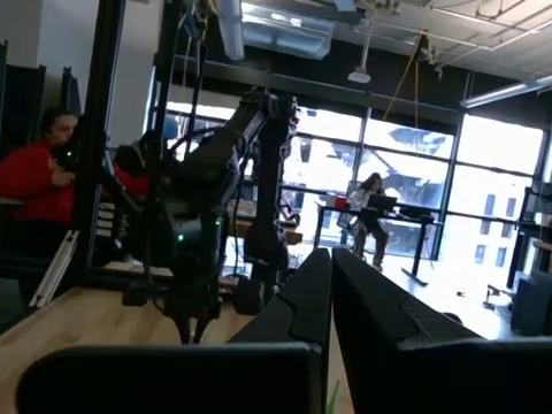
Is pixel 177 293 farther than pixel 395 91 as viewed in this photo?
No

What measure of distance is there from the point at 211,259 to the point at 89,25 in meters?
4.13

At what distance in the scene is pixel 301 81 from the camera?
170.60 inches

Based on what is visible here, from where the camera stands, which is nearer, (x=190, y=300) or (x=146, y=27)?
(x=190, y=300)

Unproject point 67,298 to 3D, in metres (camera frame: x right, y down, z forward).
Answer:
(-0.363, 0.160, 0.679)

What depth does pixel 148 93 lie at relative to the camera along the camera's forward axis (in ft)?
11.96

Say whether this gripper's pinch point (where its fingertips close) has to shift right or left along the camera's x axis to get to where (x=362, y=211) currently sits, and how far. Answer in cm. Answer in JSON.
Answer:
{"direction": "right", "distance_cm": 87.7}

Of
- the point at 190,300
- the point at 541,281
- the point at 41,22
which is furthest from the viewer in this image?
the point at 41,22

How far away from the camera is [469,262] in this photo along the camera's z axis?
15.125 ft

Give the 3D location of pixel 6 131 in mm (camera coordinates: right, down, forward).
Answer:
(-2343, -658, 3403)

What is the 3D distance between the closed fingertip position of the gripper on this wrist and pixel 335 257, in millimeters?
11

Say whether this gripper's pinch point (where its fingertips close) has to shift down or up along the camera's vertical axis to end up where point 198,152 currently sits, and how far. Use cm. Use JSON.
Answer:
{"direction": "up", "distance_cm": 9.2}

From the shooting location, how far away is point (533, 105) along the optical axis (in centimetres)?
439.0

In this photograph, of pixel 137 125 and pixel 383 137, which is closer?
pixel 137 125

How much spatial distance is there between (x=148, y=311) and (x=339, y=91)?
4.13 metres

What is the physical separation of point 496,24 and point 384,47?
3.960ft

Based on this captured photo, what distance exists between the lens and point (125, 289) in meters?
0.75

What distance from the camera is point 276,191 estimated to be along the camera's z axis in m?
0.71

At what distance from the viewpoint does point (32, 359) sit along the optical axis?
48.5 centimetres

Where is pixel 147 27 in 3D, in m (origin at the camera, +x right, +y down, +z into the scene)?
(-1.212, -1.711, 3.616)

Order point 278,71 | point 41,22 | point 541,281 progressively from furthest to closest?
point 278,71 → point 41,22 → point 541,281

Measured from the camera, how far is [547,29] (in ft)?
10.69

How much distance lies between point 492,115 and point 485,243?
1590 millimetres

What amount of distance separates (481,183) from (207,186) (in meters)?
4.87

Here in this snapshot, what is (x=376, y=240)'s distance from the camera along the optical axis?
3.91 metres

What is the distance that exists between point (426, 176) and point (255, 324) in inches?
192.40

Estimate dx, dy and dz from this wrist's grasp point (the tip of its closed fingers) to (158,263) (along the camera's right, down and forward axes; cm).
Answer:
(-15.1, 4.7, 32.8)
